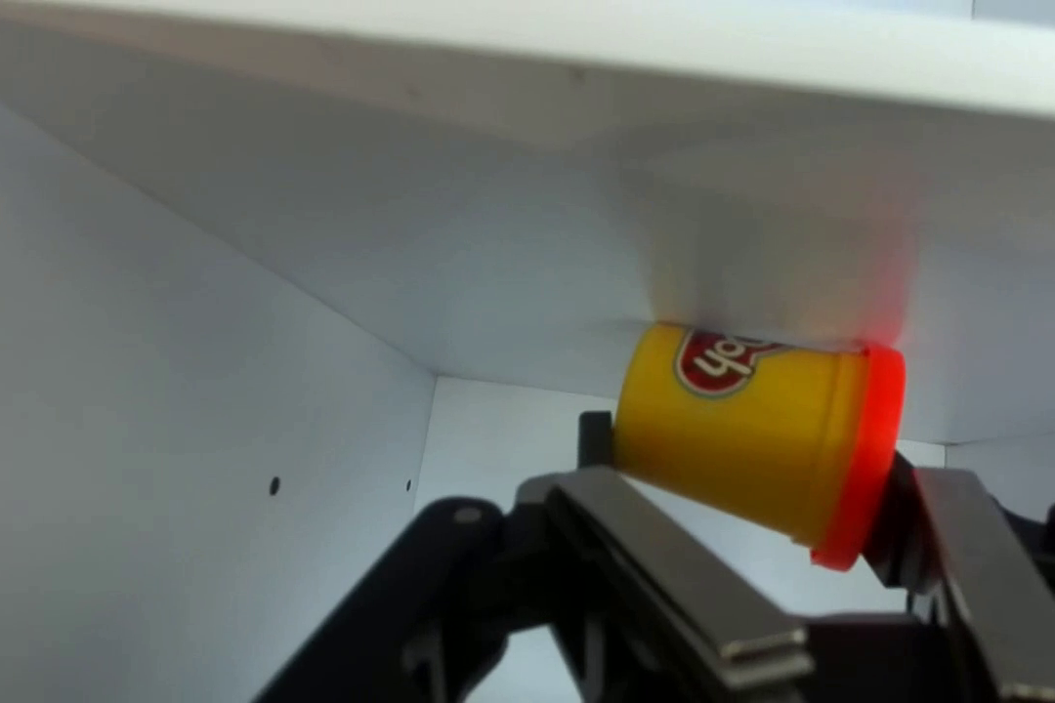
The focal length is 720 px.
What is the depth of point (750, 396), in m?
0.146
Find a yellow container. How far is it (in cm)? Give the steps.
Position in the image: (758, 421)
Edge pixels: (621, 393), (889, 466)
Span in the image = sqrt((889 - 621)**2 + (466 - 393)**2) = 278 px
Actual span ~ 5.6 cm
Depth = focal length * actual span / span in the image = 720 * 5.6 / 278 = 14.5 cm
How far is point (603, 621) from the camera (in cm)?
10.3
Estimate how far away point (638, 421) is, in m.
0.155
